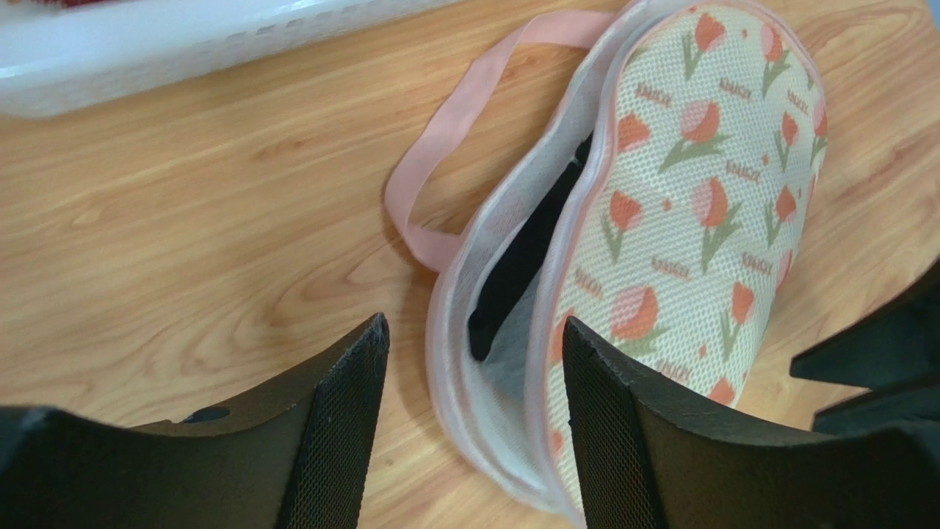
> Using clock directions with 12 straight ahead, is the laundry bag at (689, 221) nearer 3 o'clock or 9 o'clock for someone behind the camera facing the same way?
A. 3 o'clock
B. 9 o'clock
A. 3 o'clock
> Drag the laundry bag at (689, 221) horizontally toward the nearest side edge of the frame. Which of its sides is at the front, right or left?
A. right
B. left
A. right
